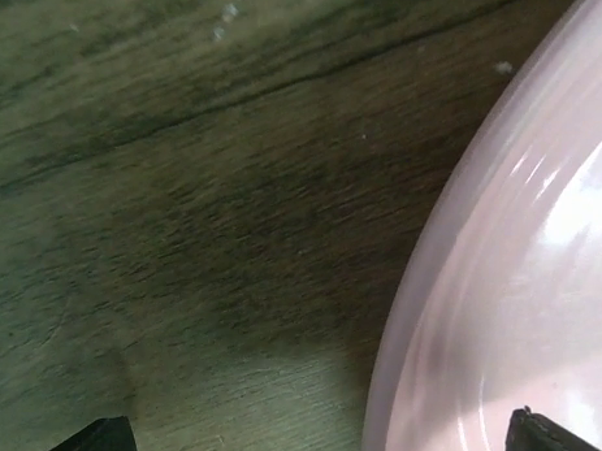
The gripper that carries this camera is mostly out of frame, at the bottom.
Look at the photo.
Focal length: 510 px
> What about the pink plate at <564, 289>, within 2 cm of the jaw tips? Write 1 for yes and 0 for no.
0
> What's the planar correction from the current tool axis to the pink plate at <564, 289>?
right by 4.5 cm, up by 2.7 cm
